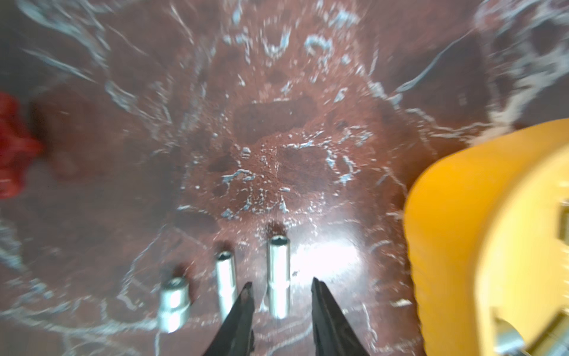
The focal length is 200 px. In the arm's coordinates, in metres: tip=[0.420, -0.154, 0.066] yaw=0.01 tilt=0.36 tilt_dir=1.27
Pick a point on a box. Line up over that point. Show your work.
Box: pixel (461, 230)
Going straight down, the gripper lands at: (278, 257)
Gap right in the picture ≈ 0.077 m
Gap up in the picture ≈ 0.029 m
Picture right, in the arm's axes = (cos(yaw), sin(yaw)) = (cos(0.01), sin(0.01)) = (1.000, 0.010)
Picture up, in the arm's axes = (-sin(yaw), cos(yaw)) = (-0.010, 1.000)
Move = gap right * picture right + gap up * picture up = 0.077 * (1.000, 0.010) + 0.029 * (-0.010, 1.000) = (0.077, 0.030) m
Target = tip + move = (0.420, -0.154) + (0.077, 0.030) = (0.497, -0.124) m
Distance to move = sqrt(0.077^2 + 0.030^2) = 0.083 m
Lined up before the move (within 0.02 m)? 0.083 >= 0.02, so no
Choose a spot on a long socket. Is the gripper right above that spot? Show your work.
Long socket: pixel (279, 274)
Going straight down, the gripper lands at: (278, 257)
Gap right in the picture ≈ 0.001 m
Gap up in the picture ≈ -0.012 m
Picture right, in the arm's axes = (cos(yaw), sin(yaw)) = (cos(0.01), sin(0.01)) = (1.000, 0.010)
Picture up, in the arm's axes = (-sin(yaw), cos(yaw)) = (-0.010, 1.000)
Move = gap right * picture right + gap up * picture up = 0.001 * (1.000, 0.010) + (-0.012) * (-0.010, 1.000) = (0.001, -0.012) m
Target = tip + move = (0.420, -0.154) + (0.001, -0.012) = (0.421, -0.166) m
Distance to move = sqrt(0.001^2 + (-0.012)^2) = 0.012 m
Lined up (within 0.02 m)? 0.012 < 0.02, so yes
